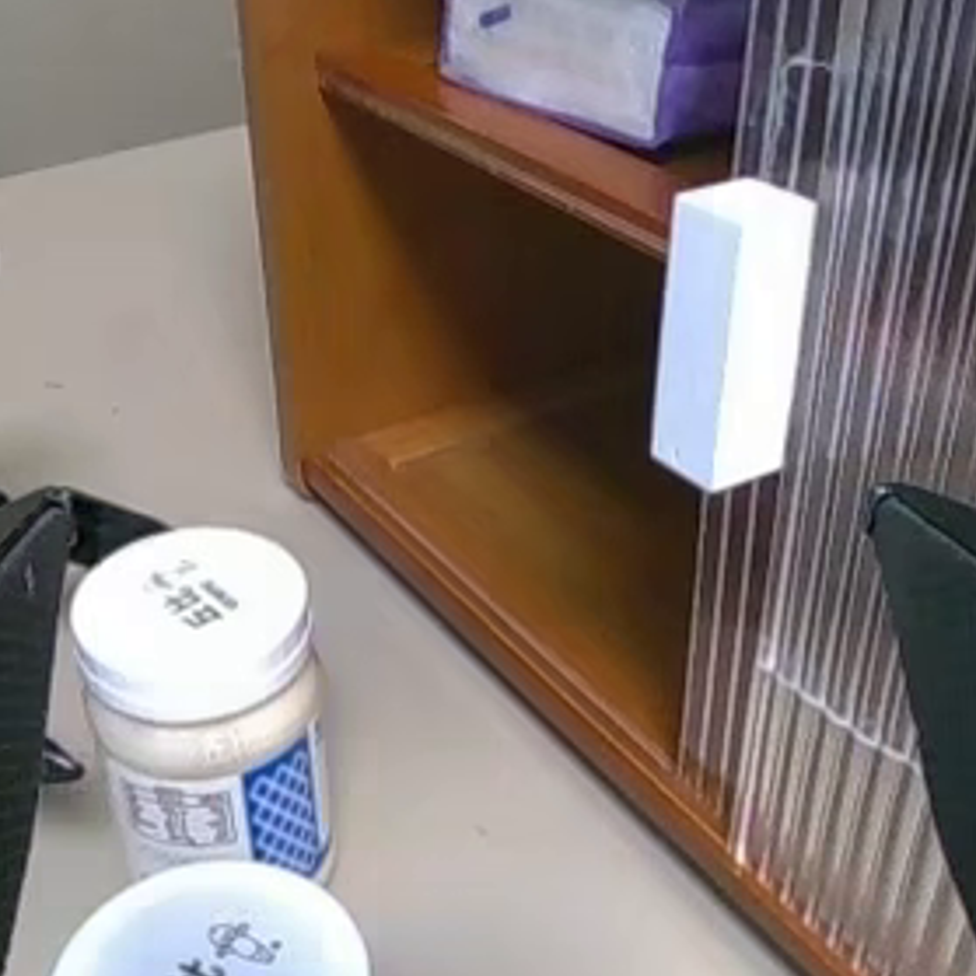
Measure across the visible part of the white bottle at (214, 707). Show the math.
Physical span ≈ 4.7 cm
Endpoints: (91, 716), (318, 700)
Span in the image = √((318 − 91)² + (716 − 700)²) = 228 px
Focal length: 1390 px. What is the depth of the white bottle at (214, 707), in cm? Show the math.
Distance = focal length × physical span / span in the image = 1390 × 4.7 / 228 = 28.7 cm
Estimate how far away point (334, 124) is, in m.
0.392
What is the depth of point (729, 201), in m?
0.230
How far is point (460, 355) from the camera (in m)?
0.452
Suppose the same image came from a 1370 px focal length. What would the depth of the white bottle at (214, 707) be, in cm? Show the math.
Distance = focal length × physical span / span in the image = 1370 × 4.7 / 228 = 28.2 cm
